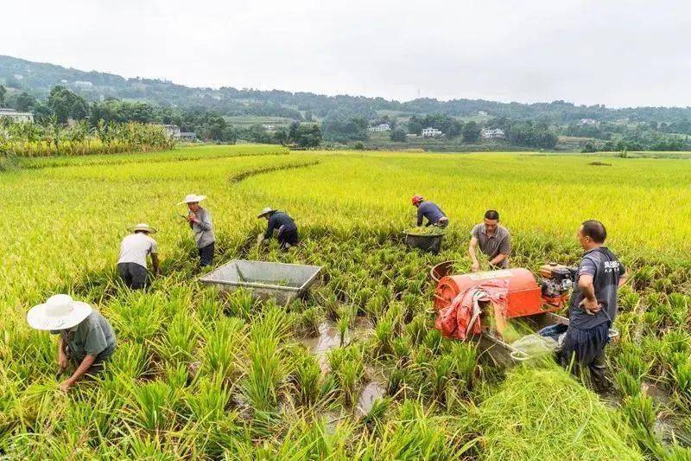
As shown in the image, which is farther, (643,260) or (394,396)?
(643,260)

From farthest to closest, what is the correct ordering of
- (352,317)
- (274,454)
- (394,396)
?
(352,317), (394,396), (274,454)

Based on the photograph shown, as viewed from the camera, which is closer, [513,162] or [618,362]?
[618,362]

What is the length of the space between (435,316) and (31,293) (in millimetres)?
4266

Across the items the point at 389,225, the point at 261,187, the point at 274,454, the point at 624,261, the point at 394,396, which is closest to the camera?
the point at 274,454

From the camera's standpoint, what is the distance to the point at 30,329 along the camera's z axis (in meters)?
3.42

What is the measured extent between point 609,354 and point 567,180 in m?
13.5

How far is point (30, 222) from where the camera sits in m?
7.68

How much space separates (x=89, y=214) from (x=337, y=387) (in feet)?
25.0

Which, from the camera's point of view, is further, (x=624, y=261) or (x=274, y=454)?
(x=624, y=261)

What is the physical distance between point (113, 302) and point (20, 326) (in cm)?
97

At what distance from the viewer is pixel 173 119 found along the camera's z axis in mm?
71312

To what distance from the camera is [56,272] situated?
4824 mm

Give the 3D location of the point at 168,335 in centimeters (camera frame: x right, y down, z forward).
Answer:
(-152, 90, 346)

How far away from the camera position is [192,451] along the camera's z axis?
2.45 meters

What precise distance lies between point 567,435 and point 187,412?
7.94 feet

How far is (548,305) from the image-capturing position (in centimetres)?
426

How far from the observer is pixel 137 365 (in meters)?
3.17

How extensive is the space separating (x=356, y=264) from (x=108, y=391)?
13.0 ft

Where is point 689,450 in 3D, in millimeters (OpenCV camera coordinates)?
(1933, 1232, 2268)

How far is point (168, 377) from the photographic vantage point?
293 centimetres

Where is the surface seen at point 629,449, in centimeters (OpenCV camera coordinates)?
(162, 125, 230)

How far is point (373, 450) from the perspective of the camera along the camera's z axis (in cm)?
238
